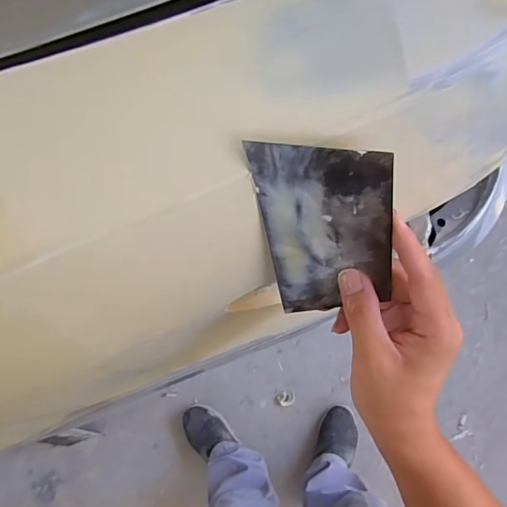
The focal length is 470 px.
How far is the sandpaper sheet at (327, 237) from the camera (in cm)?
28.3
